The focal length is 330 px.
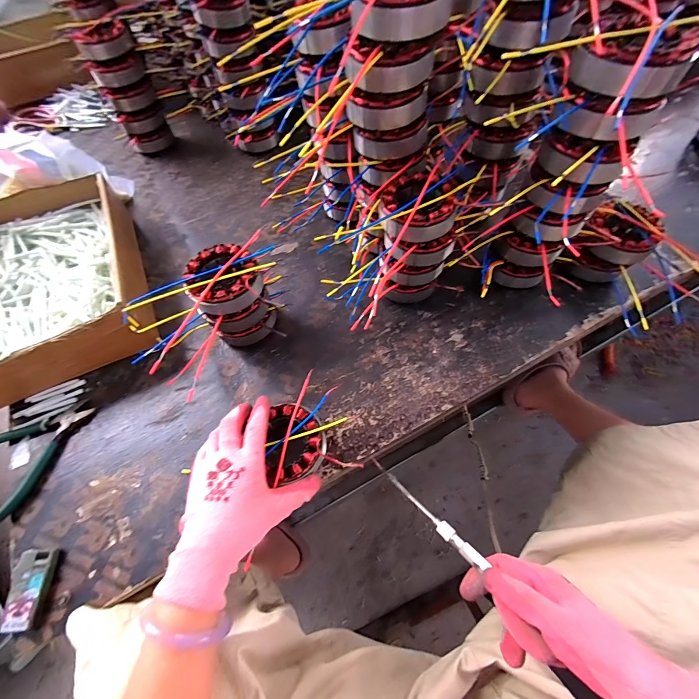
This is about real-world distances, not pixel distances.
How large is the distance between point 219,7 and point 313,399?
60.9 cm

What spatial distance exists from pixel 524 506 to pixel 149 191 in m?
1.100

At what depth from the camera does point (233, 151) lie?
0.692m

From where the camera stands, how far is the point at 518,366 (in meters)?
0.421

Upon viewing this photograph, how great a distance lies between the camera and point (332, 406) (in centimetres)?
41.4

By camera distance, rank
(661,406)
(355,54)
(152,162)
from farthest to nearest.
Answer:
(661,406), (152,162), (355,54)

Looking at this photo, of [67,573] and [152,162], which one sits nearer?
[67,573]

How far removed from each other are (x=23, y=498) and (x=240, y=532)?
0.291 metres

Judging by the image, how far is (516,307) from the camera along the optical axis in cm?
46.3

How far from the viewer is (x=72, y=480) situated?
0.382 meters

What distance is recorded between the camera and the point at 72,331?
0.377 metres

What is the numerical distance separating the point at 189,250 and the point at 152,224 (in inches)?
4.40

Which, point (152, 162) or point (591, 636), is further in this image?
point (152, 162)

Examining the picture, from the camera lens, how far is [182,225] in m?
0.589

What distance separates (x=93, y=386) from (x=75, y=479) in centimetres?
12.0

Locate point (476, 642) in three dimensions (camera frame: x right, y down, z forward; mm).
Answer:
(141, 327, 367)

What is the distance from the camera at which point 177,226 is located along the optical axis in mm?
589

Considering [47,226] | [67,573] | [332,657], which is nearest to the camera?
[67,573]

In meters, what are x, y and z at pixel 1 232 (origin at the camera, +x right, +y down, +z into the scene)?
(-0.534, -0.180, 0.505)

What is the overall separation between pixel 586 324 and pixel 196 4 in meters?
0.732

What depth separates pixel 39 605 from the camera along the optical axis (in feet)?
1.058

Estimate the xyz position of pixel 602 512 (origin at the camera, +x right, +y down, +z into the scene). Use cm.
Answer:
(38.1, 24.5, 49.5)

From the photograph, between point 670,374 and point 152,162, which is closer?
point 152,162
